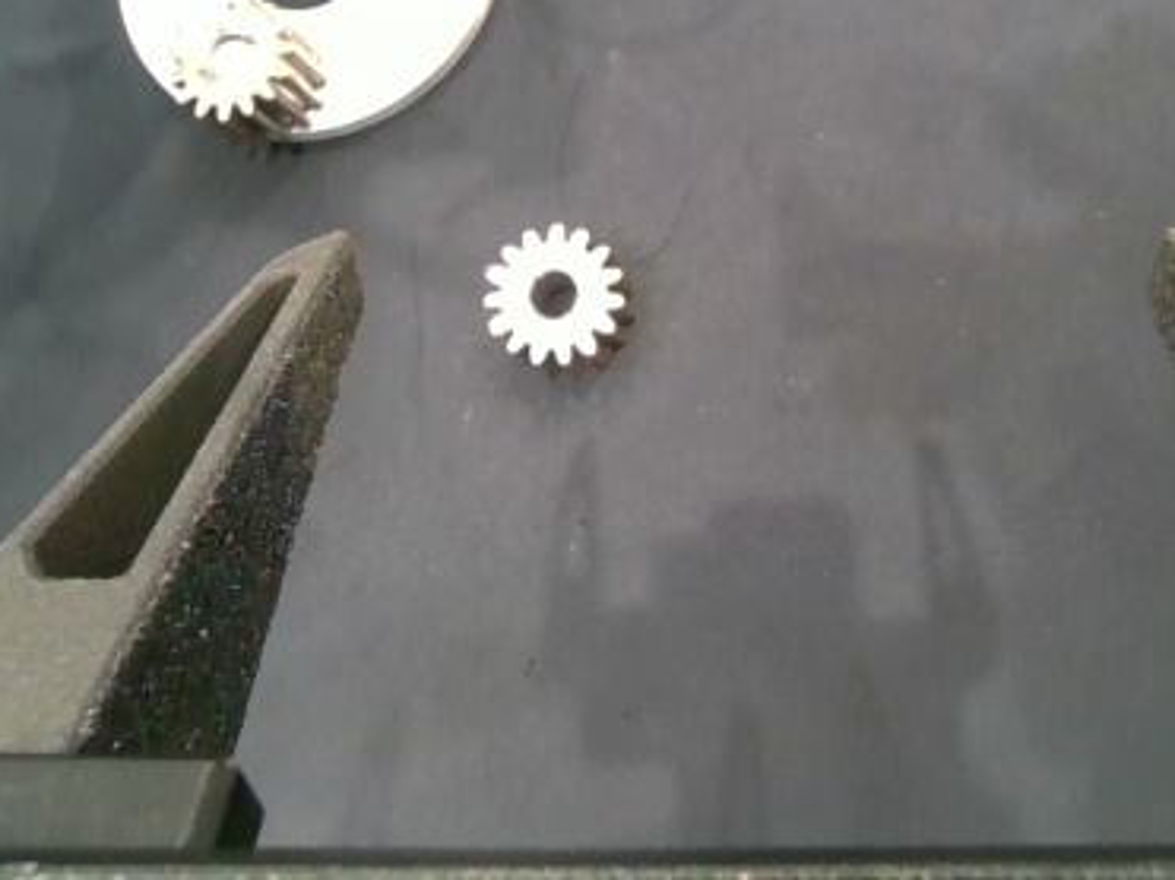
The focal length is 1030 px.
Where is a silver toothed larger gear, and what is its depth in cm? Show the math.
Location: (558, 299)
Opposite edges: (489, 295), (628, 295)
Span in pixels = 628 − 489 = 139 px
Physical span ≈ 4.1 cm
Depth = focal length × physical span ÷ span in pixels = 1030 × 4.1 ÷ 139 = 30.4 cm
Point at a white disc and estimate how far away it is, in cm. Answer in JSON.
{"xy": [387, 36], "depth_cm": 34.4}
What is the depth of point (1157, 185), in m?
0.312
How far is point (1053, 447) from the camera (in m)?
0.303
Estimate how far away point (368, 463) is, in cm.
32.6
